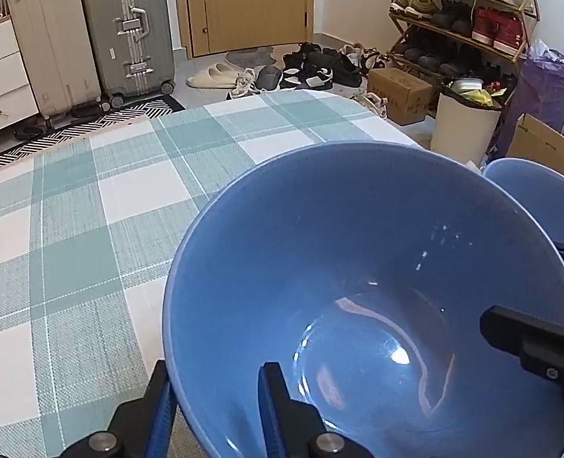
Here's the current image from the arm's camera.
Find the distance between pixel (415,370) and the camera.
7.2 in or so.
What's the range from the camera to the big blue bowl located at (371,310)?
The camera is 8.0 in from the big blue bowl located at (371,310).
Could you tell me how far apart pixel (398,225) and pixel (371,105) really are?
I'd say 48.6 in.
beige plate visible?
no
